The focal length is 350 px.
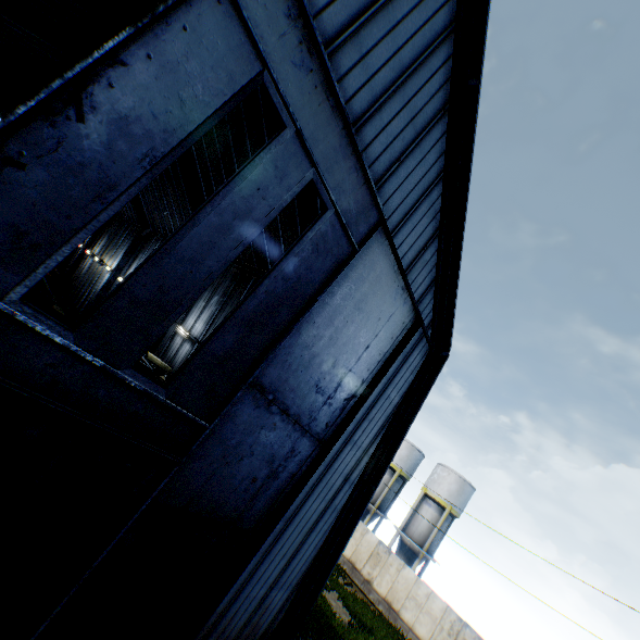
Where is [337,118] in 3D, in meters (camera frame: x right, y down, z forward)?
(0.29, -3.37, 5.87)

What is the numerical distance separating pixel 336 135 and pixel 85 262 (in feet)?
140

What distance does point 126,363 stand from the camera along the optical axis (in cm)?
477

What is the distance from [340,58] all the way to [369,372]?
6.81m

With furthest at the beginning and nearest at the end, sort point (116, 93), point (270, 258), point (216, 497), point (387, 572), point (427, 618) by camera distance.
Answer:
point (387, 572)
point (427, 618)
point (270, 258)
point (216, 497)
point (116, 93)

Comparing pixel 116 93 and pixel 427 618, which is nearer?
pixel 116 93

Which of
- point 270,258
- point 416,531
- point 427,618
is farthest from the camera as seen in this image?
point 416,531

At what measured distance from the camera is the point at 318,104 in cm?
555

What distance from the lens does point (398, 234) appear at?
8278 millimetres

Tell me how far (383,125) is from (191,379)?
19.5 feet

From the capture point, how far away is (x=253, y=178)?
520cm

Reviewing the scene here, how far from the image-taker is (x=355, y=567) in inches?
1103

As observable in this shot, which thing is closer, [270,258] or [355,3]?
[355,3]

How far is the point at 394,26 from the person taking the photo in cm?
629

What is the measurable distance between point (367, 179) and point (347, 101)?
137 cm

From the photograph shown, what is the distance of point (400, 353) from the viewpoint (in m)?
9.78

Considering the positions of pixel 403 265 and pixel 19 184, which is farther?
pixel 403 265

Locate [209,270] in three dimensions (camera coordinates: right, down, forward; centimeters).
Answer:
(-166, -74, 517)

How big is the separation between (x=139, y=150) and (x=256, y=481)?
6.68 m

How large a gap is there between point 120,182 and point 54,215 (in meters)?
0.79

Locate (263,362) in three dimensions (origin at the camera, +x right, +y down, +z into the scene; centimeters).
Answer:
(-104, 79, 640)

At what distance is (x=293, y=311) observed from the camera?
6586mm

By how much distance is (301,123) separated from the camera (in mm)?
5443
